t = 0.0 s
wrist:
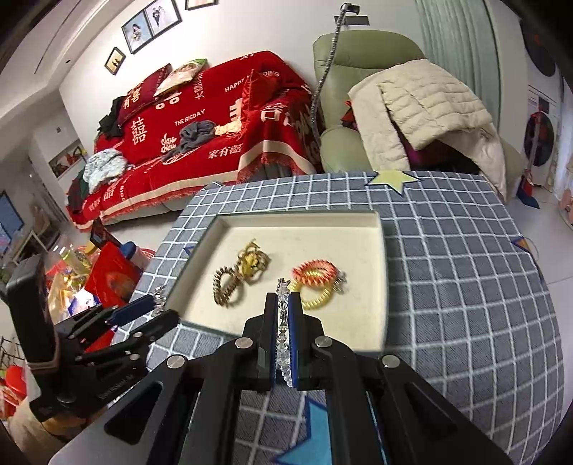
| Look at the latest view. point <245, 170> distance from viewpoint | 97.3 centimetres |
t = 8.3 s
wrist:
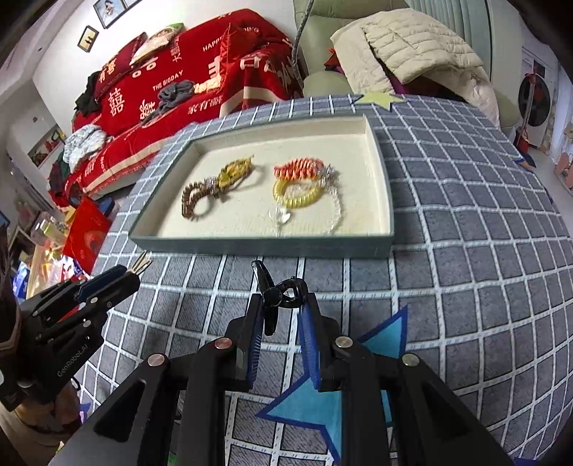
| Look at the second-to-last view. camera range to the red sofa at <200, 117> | 141.6 centimetres |
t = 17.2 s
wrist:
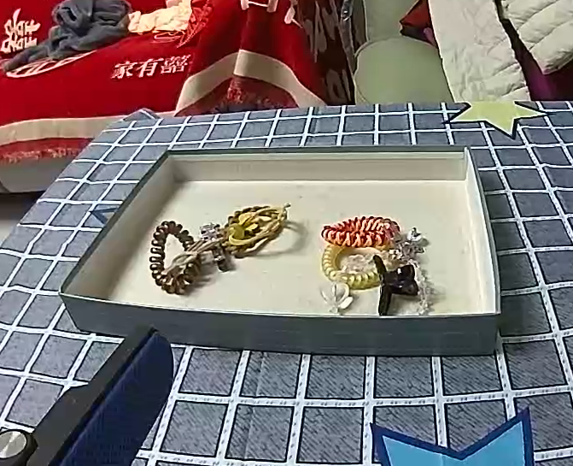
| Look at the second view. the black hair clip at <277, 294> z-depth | 11.4 centimetres |
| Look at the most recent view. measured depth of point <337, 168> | 47.8 centimetres |
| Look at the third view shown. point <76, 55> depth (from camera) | 132.7 centimetres |
